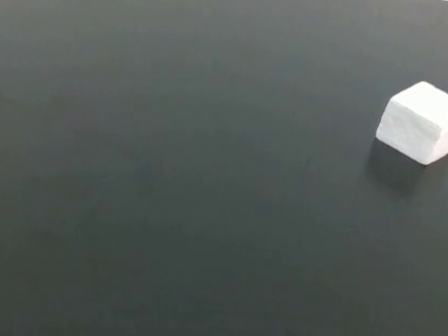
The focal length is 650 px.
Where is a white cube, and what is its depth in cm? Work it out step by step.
Pixel: (424, 121)
Endpoints: (406, 156), (440, 90)
Size in pixels = √((440 - 406)² + (156 - 90)²) = 74 px
Real size ≈ 4.3 cm
Depth = focal length × real size / size in pixels = 650 × 4.3 / 74 = 37.8 cm
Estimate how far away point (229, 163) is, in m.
0.343
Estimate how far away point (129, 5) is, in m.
0.485
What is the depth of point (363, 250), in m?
0.303
